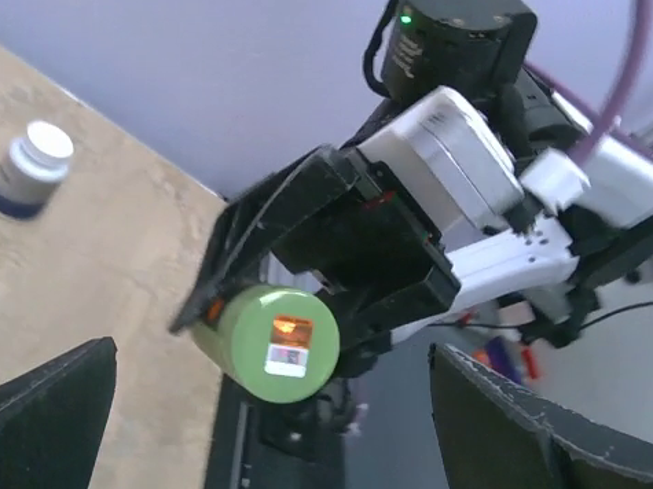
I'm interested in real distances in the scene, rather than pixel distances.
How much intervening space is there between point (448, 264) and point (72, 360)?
7.47 inches

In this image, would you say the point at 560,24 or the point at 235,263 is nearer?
the point at 235,263

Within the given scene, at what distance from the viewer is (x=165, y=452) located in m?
0.441

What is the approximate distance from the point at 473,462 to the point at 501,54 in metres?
0.227

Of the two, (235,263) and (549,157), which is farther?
(235,263)

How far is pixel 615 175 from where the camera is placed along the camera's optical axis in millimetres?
434

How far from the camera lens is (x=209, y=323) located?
0.252 meters

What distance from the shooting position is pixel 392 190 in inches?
10.06

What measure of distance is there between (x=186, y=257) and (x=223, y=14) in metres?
0.295

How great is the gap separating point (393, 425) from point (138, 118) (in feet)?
1.730

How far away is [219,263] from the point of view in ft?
0.914

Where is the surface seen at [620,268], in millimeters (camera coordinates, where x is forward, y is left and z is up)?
(532, -286, -24)

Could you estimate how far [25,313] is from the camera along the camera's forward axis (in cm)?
42.7

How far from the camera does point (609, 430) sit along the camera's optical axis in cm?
9.0

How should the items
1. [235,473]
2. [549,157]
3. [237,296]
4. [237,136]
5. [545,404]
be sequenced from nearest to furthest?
[545,404] < [549,157] < [237,296] < [235,473] < [237,136]

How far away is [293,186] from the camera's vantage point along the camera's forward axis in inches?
9.53

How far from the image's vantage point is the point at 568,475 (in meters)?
0.074

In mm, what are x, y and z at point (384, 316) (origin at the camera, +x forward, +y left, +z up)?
(269, -29, -36)

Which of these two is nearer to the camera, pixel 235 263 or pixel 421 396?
pixel 235 263

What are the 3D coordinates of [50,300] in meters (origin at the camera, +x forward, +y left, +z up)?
(0.450, 0.240, -0.048)

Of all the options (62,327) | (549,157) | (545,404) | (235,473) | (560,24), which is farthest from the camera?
(560,24)

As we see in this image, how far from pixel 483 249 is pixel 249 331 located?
0.363 m

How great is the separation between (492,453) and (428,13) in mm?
217
